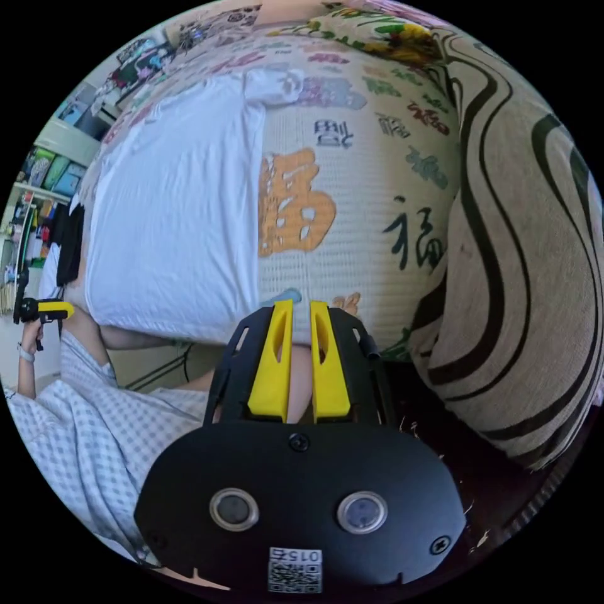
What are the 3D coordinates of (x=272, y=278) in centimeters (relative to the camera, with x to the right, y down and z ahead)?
(-3.6, -3.4, 19.8)

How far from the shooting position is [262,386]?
2.59 inches

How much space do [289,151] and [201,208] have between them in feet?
0.48

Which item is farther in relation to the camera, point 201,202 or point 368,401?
point 201,202

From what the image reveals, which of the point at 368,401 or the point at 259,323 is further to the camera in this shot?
the point at 259,323

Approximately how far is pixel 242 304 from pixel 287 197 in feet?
0.47

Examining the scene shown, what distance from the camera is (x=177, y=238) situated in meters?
0.20

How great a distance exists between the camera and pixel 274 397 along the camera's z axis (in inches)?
2.46

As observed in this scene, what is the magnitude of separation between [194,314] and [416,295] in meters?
0.29

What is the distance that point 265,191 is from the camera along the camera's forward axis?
7.59 inches

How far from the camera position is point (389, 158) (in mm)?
181

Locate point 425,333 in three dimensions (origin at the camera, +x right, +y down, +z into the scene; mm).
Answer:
(144, 31, 180)

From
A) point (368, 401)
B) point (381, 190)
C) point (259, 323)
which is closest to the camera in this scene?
point (368, 401)

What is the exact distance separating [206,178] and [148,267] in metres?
0.16

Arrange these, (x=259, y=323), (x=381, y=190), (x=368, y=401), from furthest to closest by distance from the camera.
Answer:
(x=381, y=190) > (x=259, y=323) > (x=368, y=401)

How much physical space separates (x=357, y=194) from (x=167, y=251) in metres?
0.27

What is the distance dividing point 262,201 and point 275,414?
223 mm

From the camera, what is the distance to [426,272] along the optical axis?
190mm

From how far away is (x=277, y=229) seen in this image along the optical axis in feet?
0.64

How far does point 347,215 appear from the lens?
189mm

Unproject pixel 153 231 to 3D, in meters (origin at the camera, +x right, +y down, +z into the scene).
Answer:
(-0.242, -0.123, 0.206)

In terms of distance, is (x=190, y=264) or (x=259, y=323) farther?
(x=190, y=264)

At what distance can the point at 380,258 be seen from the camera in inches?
7.52
